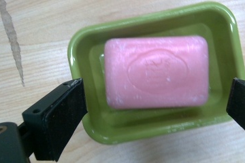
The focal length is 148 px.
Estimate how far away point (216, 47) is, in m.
0.13
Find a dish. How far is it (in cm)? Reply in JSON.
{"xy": [78, 51], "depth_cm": 11.3}
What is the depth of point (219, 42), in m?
0.12
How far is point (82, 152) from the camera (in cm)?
14.8
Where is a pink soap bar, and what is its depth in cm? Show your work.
Location: (156, 71)
Endpoints: (104, 74), (208, 71)
Apparent size = √((208 - 104)² + (74 - 71)²) = 104 px
True size ≈ 7.4 cm
Depth = focal length × true size / apparent size = 148 × 7.4 / 104 = 10.5 cm
